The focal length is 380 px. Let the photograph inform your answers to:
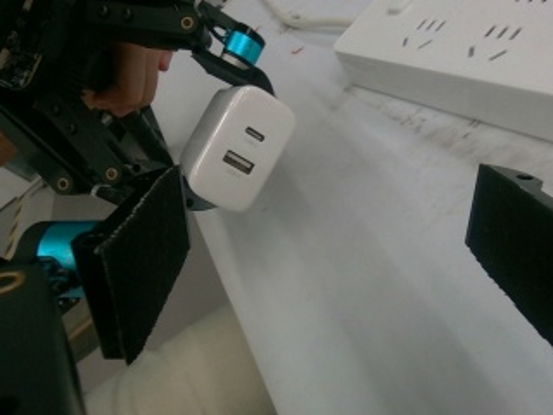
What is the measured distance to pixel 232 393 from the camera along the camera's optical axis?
30.4cm

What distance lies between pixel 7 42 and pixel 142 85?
7.0 cm

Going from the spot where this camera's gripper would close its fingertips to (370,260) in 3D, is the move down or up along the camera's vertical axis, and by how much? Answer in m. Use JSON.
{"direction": "down", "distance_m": 0.019}

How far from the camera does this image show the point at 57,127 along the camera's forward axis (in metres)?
0.167

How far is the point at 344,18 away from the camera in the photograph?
1.026 ft

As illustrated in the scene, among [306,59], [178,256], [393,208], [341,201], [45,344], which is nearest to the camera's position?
[45,344]

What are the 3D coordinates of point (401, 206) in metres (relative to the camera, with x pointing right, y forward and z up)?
(0.063, 0.185, 0.000)

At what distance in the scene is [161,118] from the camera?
0.404 m

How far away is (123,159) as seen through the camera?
0.168m

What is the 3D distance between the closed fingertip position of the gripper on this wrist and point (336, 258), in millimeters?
82

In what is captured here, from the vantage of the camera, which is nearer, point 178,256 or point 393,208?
point 178,256

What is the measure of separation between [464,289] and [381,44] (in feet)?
0.484

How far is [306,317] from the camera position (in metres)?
0.181

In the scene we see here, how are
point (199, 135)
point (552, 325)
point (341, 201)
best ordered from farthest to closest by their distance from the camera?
1. point (341, 201)
2. point (199, 135)
3. point (552, 325)

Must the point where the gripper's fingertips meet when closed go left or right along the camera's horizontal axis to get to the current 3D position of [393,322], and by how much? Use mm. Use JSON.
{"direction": "right", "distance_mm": 34}

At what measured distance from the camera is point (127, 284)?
0.077 m

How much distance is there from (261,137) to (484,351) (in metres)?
0.116

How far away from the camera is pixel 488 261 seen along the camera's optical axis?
9.8cm

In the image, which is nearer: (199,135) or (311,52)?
(199,135)

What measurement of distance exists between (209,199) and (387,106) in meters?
0.138

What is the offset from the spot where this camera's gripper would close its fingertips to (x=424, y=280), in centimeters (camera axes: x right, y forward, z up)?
(4.9, 4.7, -2.5)

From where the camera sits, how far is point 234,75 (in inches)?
6.16

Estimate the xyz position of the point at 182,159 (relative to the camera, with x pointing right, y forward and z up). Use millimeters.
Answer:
(-38, 157, 20)

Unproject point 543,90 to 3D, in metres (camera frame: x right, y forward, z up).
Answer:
(0.107, 0.144, 0.047)

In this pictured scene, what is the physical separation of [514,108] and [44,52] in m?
0.202

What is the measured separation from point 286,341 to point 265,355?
0.49 inches
